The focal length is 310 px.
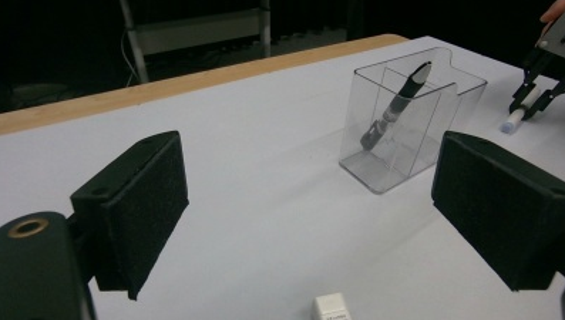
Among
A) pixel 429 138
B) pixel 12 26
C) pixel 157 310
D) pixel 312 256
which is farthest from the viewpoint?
pixel 12 26

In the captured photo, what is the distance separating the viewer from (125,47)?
166.6 centimetres

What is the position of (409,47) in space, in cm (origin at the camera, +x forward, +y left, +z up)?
(61.5, -25.5, 22.6)

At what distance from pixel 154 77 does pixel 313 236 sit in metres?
2.093

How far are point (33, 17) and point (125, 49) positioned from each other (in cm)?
40.8

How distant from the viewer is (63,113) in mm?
429

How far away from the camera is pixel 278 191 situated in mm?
296

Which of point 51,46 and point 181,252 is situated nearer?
point 181,252

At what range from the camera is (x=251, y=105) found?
1.369ft

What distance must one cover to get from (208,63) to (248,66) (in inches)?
71.18

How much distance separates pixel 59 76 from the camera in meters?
1.685

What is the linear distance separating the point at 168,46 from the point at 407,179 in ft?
5.627

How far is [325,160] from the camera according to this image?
33.3 cm

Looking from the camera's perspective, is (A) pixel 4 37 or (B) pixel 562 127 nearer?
(B) pixel 562 127

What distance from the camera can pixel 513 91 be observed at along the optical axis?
0.468 metres

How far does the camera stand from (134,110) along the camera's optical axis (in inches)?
16.00

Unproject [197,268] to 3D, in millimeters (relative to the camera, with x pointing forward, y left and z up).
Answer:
(231, 64, -81)

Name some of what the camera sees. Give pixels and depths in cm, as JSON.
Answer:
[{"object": "pen", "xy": [399, 103], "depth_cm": 23.2}]
